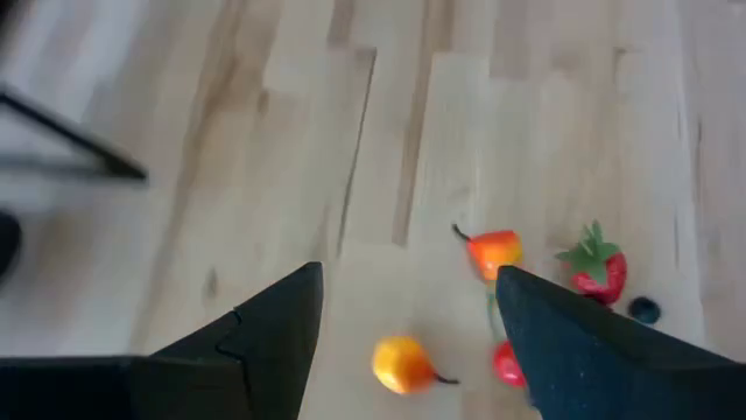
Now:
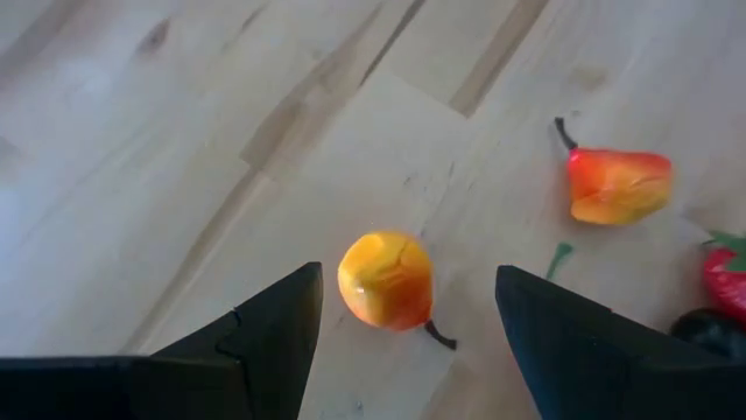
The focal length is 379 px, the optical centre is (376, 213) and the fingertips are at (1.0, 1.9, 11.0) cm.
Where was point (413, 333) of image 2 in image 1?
[431, 386]
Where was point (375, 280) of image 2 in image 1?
[396, 369]
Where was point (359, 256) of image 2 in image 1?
[380, 360]
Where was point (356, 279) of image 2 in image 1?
[385, 373]
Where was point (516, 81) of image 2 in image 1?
[422, 211]
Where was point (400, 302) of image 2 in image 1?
[414, 376]
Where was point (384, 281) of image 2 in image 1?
[400, 368]
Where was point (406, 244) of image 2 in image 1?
[402, 342]
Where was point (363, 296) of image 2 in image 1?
[392, 381]
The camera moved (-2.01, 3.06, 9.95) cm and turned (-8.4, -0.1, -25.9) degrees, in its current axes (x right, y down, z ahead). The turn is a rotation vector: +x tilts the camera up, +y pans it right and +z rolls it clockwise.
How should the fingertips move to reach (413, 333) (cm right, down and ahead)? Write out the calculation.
In image 1: (431, 386)
Lens distortion: small
Corrected for the turn = (431, 386) rotated by (8.4, 0.1, 25.9) degrees = (364, 331)
Disparity in x = 364 - 413 = -49 px
Pixels from centre = 364 - 376 = -12 px
Depth = (focal length * move right - pixels from centre * move ahead) / disparity = (379 * (-2.01) - (-12) * 9.95) / (-49) = (-761.79 - (-119.4)) / (-49) = -642.39 / (-49) = 13.1 cm
Right of the camera = (x - centre x) * depth / focal length = (413 - 376) * 13.1 / 379 = 1.3 cm
Down from the camera = (y - centre y) * depth / focal length = (333 - 213) * 13.1 / 379 = 4.1 cm
From the fingertips = (right, down, depth) - fingertips = (1.3, 4.1, 13.1) - (1.0, 1.9, 11.0) = (0.3, 2.2, 2.1) cm
If I closed now, would that point be between the fingertips? no
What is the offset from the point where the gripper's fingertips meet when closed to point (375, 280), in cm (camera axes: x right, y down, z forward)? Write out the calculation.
In image 1: (396, 369)
Lens distortion: small
Corrected for the turn = (396, 369) rotated by (8.4, 0.1, 25.9) degrees = (341, 303)
Disparity in x = 341 - 375 = -34 px
Pixels from centre = 341 - 376 = -35 px
Depth = (focal length * move right - pixels from centre * move ahead) / disparity = (379 * (-2.01) - (-35) * 9.95) / (-34) = (-761.79 - (-348.25)) / (-34) = -413.54 / (-34) = 12.2 cm
Right of the camera = (x - centre x) * depth / focal length = (375 - 376) * 12.2 / 379 = 0.0 cm
Down from the camera = (y - centre y) * depth / focal length = (280 - 213) * 12.2 / 379 = 2.2 cm
From the fingertips = (right, down, depth) - fingertips = (0.0, 2.2, 12.2) - (1.0, 1.9, 11.0) = (-1.0, 0.3, 1.2) cm
If I closed now, would that point be between the fingertips? maybe
